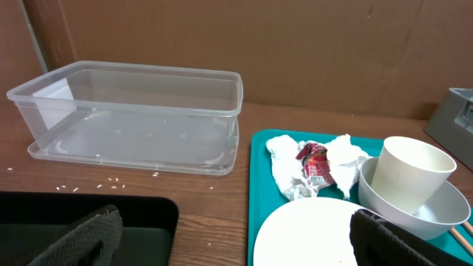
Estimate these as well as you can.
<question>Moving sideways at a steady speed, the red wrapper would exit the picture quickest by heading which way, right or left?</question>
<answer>right</answer>
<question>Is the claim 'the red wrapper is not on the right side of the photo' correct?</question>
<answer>no</answer>
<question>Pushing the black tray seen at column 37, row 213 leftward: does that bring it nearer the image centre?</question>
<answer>no</answer>
